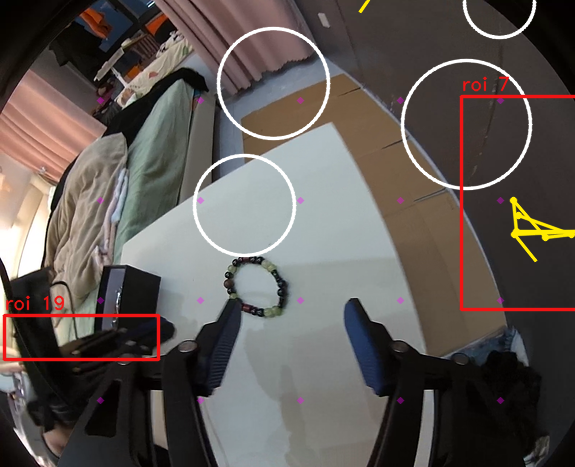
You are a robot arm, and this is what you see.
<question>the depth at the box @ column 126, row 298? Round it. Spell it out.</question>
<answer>twenty-two centimetres</answer>
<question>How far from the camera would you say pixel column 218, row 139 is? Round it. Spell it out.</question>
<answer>one hundred seventeen centimetres</answer>
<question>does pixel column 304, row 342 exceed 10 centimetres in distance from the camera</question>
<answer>yes</answer>
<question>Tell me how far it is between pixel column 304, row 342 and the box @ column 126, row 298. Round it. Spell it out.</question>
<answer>twenty-two centimetres</answer>
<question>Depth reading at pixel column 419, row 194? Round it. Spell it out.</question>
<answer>sixty centimetres</answer>
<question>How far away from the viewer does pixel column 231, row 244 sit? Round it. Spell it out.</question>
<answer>twenty-four centimetres</answer>
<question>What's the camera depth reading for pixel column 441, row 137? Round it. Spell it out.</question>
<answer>forty-seven centimetres</answer>
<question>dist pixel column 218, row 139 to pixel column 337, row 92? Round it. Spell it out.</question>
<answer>seventy-four centimetres</answer>
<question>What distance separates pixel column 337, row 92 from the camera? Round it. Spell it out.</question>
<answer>ninety-two centimetres</answer>
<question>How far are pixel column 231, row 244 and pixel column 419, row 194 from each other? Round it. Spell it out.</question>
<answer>sixty-one centimetres</answer>
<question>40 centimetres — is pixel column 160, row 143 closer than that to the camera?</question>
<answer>no</answer>
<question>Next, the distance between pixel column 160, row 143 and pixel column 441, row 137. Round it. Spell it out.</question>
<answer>eighty-nine centimetres</answer>
